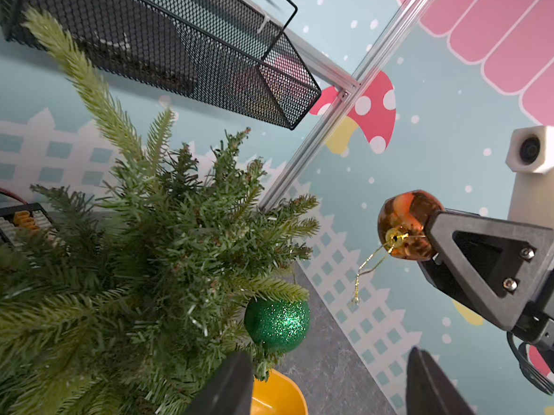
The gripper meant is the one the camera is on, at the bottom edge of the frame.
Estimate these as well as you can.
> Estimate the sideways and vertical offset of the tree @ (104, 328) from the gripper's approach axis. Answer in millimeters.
135 millimeters left, then 56 millimeters down
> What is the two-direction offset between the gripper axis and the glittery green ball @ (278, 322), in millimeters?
37 millimeters left, then 97 millimeters down
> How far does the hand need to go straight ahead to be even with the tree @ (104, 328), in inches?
3 inches
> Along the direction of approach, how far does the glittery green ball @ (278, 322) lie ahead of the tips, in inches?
5 inches
